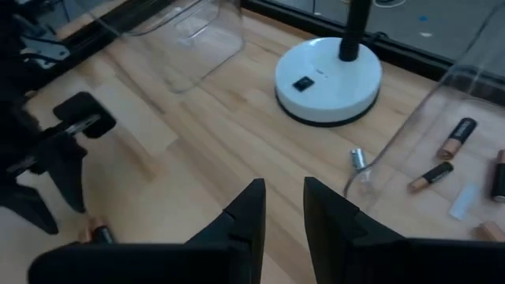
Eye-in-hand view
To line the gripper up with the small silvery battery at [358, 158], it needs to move 9 cm to the right.
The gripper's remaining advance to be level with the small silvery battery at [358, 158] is 14 cm.
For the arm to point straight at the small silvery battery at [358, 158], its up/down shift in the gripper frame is 5 cm down.
